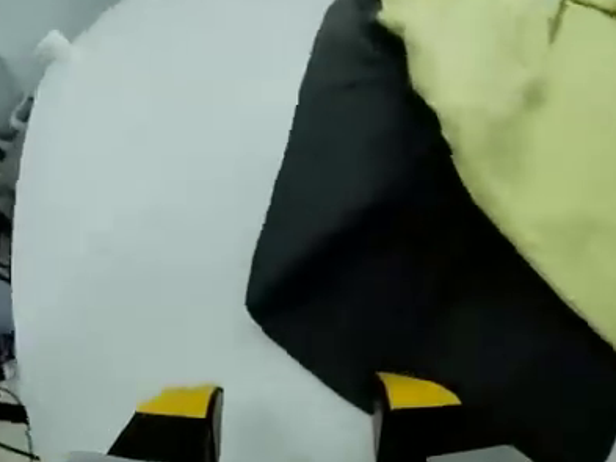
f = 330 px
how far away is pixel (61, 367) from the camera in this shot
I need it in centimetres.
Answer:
17.9 centimetres
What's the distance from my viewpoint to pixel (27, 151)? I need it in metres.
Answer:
0.381 metres
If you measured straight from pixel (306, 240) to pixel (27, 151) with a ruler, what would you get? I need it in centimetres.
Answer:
52.4 centimetres
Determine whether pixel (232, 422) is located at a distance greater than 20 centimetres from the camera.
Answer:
no
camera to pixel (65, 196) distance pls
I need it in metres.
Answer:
0.264 metres
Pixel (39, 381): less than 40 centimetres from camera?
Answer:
yes
